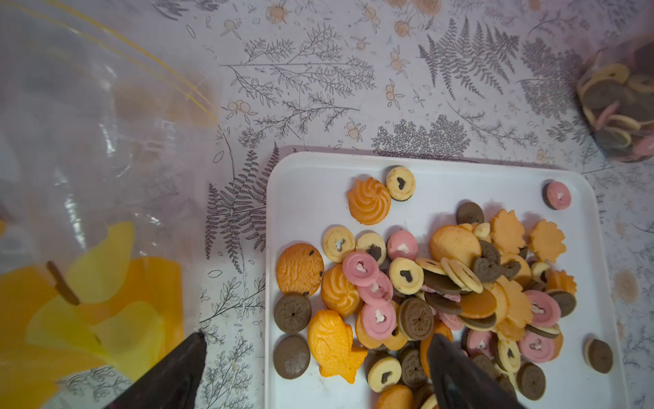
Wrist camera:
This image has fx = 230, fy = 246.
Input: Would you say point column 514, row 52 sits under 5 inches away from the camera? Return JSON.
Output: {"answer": false}
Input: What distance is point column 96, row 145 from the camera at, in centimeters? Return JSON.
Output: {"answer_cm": 17.7}
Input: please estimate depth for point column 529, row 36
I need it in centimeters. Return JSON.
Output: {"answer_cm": 29.5}
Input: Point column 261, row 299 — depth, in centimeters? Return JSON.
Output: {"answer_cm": 18.7}
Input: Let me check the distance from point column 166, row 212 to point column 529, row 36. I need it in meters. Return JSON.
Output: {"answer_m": 0.461}
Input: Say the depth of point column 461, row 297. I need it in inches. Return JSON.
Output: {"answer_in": 7.6}
